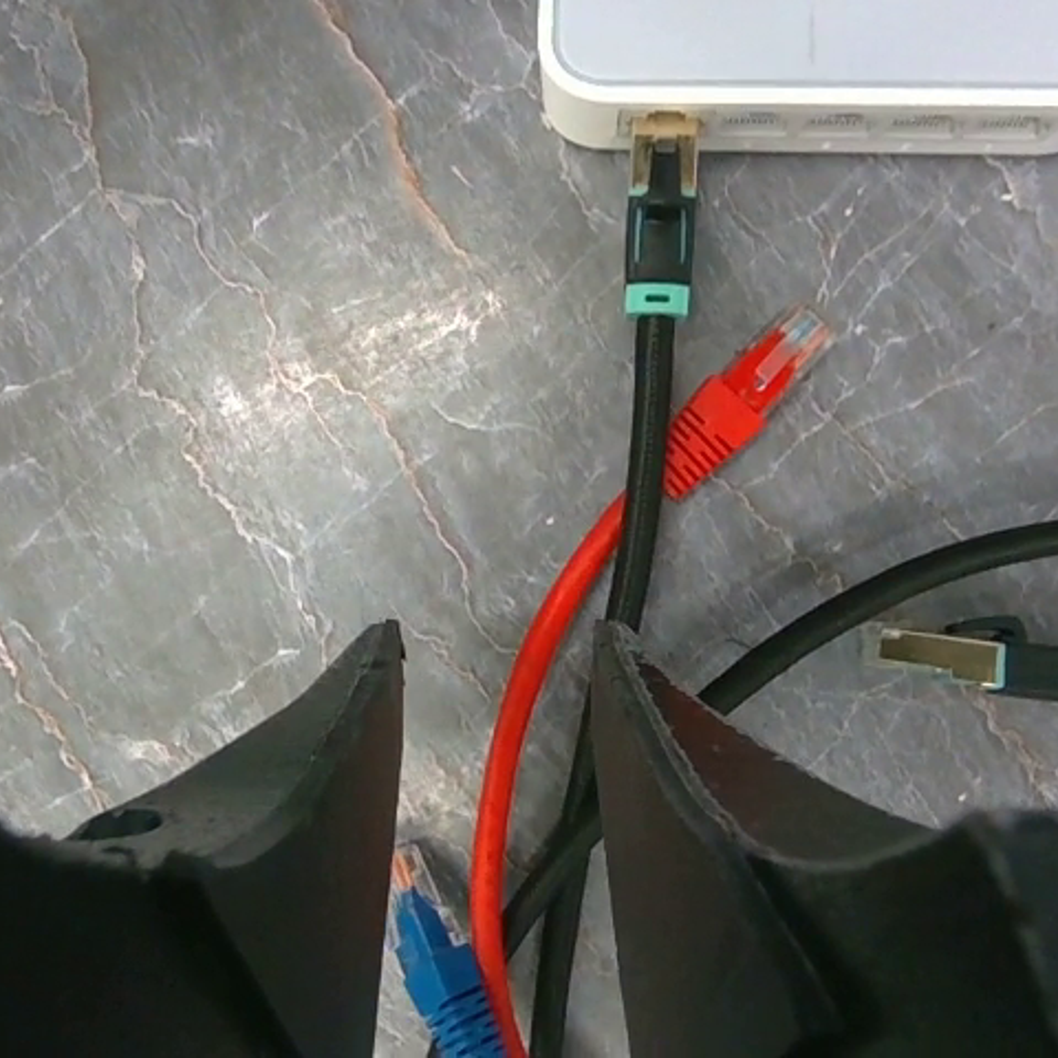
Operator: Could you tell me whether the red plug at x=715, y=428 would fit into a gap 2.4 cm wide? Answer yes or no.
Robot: Yes.
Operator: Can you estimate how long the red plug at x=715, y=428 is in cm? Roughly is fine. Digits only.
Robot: 4
